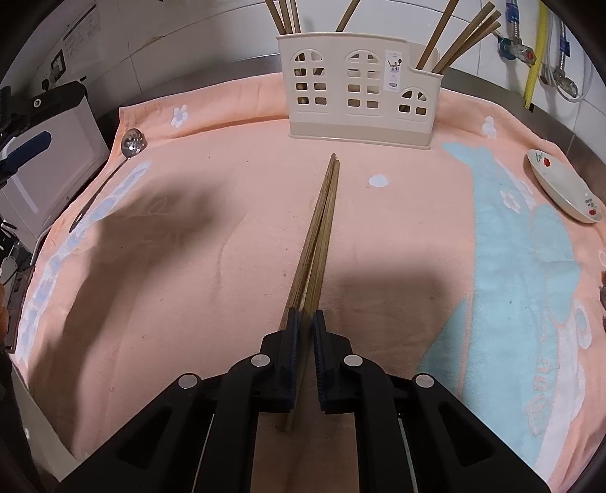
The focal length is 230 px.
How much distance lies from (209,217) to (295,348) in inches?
6.01

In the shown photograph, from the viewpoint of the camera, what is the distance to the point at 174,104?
31.9cm

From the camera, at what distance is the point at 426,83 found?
0.593ft

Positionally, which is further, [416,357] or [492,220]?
[492,220]

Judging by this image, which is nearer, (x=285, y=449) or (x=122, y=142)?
(x=285, y=449)

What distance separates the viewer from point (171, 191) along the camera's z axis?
0.231 metres

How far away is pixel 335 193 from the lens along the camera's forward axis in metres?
0.198

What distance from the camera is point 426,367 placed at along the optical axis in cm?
10.7

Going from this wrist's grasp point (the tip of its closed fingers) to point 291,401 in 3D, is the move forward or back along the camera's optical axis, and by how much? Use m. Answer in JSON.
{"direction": "back", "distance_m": 0.067}

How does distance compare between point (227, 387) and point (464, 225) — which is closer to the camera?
point (227, 387)

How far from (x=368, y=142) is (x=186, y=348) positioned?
0.944ft

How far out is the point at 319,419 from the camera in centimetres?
9.7

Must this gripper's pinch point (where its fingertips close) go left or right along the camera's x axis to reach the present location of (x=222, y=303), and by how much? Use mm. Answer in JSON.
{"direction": "left", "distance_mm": 53}

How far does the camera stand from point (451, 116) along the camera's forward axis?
0.274 metres

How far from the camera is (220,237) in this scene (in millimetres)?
178

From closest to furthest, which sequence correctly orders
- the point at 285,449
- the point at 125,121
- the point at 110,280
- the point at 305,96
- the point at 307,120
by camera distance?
the point at 285,449, the point at 110,280, the point at 305,96, the point at 307,120, the point at 125,121

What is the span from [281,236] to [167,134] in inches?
14.62

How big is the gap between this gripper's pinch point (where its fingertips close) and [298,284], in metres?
0.026

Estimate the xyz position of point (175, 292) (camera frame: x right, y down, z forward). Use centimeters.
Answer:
(-9.1, 2.5, 14.9)

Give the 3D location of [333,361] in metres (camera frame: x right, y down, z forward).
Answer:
(0.011, 0.037, 0.077)

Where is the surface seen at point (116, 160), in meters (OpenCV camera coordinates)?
(-0.392, -0.207, 0.343)

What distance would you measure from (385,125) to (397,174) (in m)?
0.078

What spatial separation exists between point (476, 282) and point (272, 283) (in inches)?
5.78

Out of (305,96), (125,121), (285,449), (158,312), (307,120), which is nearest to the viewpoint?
(285,449)

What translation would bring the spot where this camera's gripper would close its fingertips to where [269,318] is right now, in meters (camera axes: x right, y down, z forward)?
(-0.021, -0.001, 0.005)

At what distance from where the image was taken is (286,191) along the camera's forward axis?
0.678ft

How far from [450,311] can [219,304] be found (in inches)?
5.90
